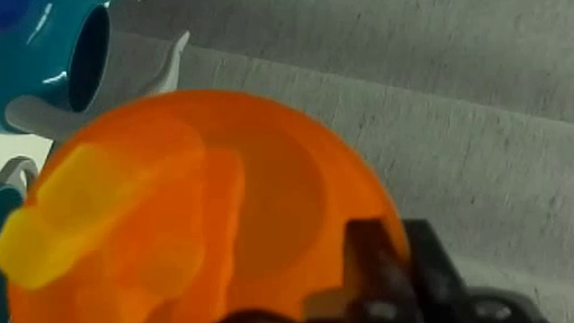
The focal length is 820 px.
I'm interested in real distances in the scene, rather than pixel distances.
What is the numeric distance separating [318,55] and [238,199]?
102.3 centimetres

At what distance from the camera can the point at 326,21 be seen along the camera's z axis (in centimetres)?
121.4

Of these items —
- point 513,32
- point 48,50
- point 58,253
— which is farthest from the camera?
point 513,32

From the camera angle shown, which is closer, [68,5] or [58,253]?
[58,253]

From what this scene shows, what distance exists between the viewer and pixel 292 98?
44.23 inches

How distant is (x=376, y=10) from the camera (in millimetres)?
1231

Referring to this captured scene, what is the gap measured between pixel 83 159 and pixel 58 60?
0.332 metres

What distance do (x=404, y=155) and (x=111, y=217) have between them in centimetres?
95.0

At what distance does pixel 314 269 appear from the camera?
0.573 ft

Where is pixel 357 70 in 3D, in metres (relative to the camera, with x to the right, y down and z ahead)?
(0.099, -0.129, 1.183)

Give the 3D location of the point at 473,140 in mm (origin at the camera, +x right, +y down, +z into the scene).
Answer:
(249, -28, 1124)

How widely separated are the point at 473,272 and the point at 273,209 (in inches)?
36.06

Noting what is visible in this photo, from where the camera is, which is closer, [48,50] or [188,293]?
[188,293]

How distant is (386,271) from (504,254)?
0.960 metres

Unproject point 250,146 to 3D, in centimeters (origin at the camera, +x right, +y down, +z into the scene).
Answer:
(-0.8, -0.3, 18.1)

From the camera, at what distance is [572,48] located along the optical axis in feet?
4.040

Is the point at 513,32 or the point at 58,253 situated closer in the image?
the point at 58,253

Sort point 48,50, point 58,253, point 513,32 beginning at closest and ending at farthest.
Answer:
1. point 58,253
2. point 48,50
3. point 513,32

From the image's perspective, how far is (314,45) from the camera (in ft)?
3.920

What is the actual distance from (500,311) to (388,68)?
1.076 m

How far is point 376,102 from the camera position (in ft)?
3.721

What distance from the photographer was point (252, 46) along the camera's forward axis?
1.179 m

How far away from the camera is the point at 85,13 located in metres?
0.499
